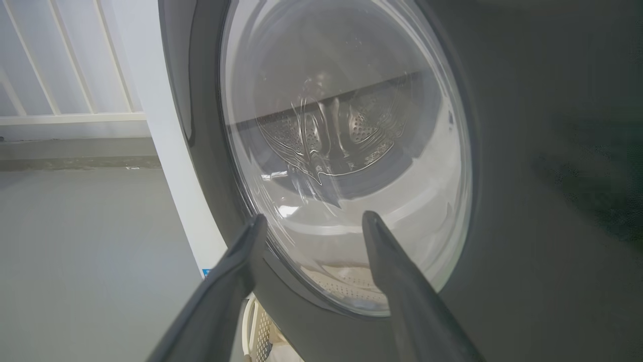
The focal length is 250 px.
How much distance separates the camera from pixel x=73, y=211?
Answer:
884 mm
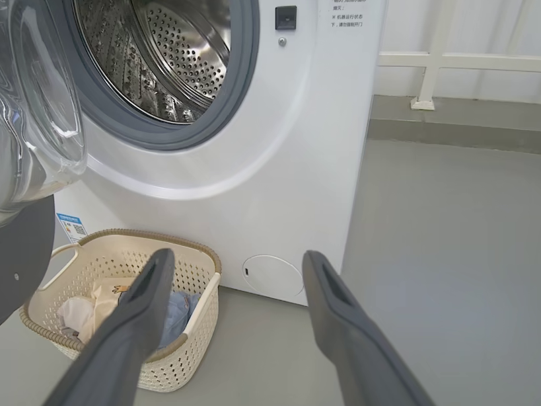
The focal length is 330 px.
How much distance separates the camera from pixel x=346, y=123?
Answer:
366 mm
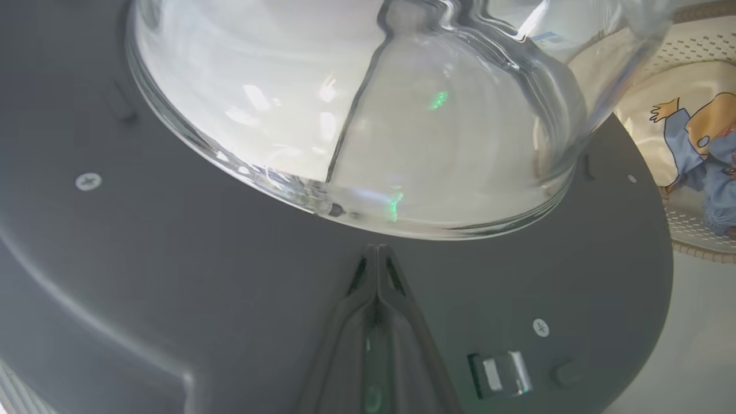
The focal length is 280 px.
How much distance separates the camera from pixel x=637, y=100?
Answer:
371 mm
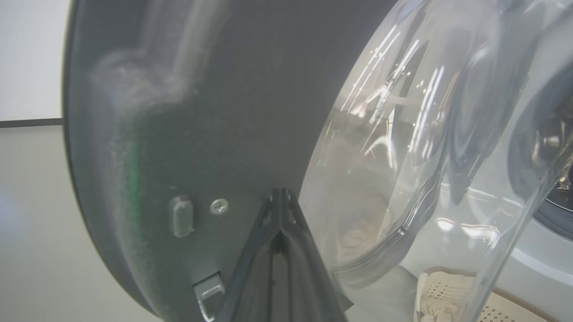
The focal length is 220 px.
How much distance separates the camera from pixel x=112, y=294?
Answer:
469 mm
